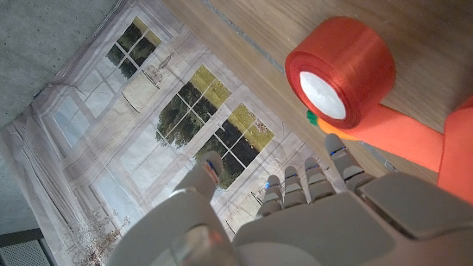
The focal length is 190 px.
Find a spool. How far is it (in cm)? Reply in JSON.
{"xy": [339, 64], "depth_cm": 14.8}
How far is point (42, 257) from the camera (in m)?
1.235
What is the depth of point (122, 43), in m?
0.739
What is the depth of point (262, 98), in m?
0.548
